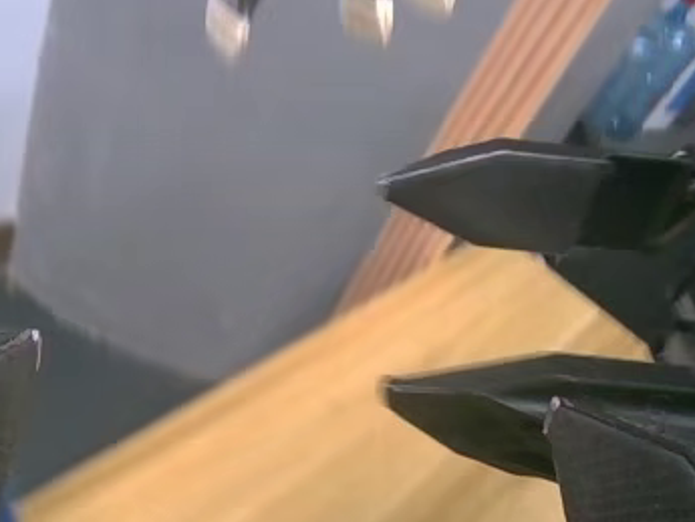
The distance between the lens and the spot at pixel (x=528, y=375) is 15.1 cm.
A straight line from the spot at pixel (x=591, y=470) to the spot at pixel (x=252, y=444) would be 33.4 cm long.
The difference in camera distance, the spot at pixel (x=238, y=426) minus the spot at pixel (x=591, y=470), is 32.2 cm.
